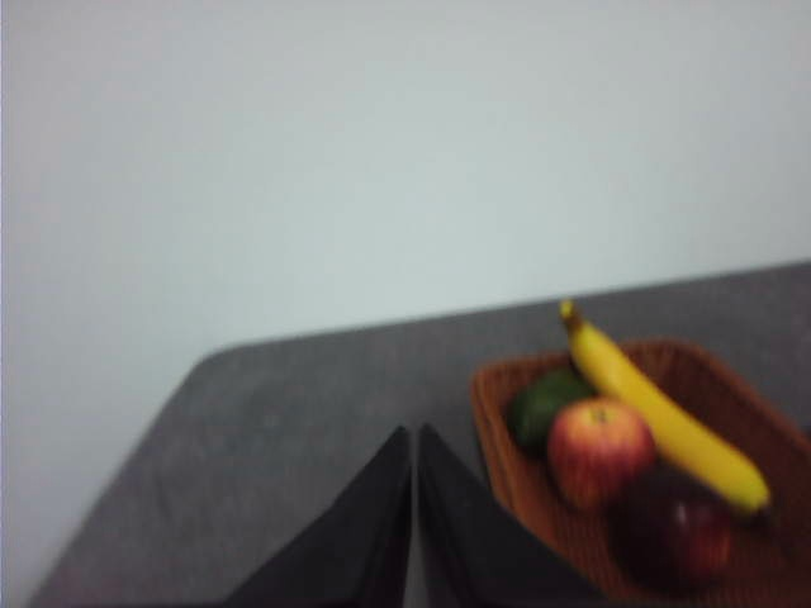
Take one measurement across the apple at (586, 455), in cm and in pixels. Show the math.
Actual size ≈ 6.7 cm
Opposite edges: (557, 480), (636, 413)
Size in the image = √((636 - 557)² + (480 - 413)²) = 104 px
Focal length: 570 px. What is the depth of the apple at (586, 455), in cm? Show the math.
Depth = focal length · actual size / size in the image = 570 · 6.7 / 104 = 36.7 cm
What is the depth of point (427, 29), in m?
0.633
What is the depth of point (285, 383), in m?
0.657
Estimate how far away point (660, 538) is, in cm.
30.3
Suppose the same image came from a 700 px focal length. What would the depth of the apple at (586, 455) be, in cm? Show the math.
Depth = focal length · actual size / size in the image = 700 · 6.7 / 104 = 45.1 cm
